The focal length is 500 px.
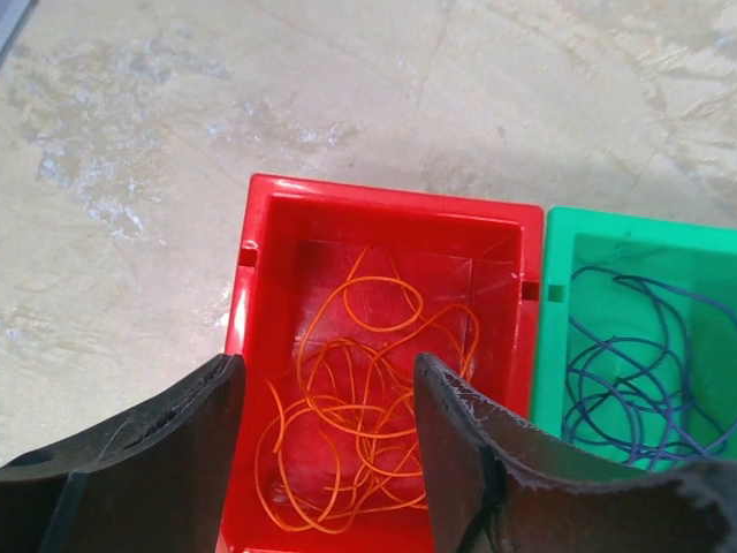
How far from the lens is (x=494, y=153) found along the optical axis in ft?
0.931

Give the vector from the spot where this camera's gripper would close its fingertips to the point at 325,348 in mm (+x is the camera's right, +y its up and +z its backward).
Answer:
(-11, -12, -118)

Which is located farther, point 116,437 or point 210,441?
point 210,441

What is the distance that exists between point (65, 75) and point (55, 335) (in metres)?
0.152

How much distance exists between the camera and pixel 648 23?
0.296 m

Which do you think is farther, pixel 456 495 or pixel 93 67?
pixel 93 67

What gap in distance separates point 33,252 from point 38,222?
0.056 ft

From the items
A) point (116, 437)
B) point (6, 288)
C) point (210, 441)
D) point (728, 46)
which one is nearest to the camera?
point (116, 437)

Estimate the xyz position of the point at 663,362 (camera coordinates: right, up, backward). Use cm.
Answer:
(15.8, -4.6, -26.8)

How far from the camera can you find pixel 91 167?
27.7cm

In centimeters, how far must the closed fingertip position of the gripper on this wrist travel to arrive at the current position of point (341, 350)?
12.0

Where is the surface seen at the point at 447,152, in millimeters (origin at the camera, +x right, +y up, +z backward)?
(45, 70, -283)

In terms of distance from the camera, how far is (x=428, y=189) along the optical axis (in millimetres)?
280

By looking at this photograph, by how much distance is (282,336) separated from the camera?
25.6 cm

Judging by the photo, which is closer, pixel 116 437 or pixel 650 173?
pixel 116 437

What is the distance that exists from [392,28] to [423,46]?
21 millimetres

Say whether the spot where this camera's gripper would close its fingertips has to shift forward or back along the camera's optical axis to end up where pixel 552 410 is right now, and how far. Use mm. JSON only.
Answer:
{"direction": "forward", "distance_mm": 42}

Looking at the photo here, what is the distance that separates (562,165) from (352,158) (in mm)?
119

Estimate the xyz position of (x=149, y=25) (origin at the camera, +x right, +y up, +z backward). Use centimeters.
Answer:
(-13.0, 14.8, -28.8)

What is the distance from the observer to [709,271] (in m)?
0.220

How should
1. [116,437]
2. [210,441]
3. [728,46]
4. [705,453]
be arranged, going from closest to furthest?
[116,437] < [210,441] < [705,453] < [728,46]

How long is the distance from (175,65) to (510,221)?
21.5 centimetres

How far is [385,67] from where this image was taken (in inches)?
11.34

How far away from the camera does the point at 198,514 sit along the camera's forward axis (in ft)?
0.335

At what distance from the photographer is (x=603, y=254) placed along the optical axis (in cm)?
21.8

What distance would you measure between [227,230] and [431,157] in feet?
0.401

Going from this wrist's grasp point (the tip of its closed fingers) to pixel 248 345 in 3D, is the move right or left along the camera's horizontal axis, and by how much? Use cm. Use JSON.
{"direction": "left", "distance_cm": 3.4}
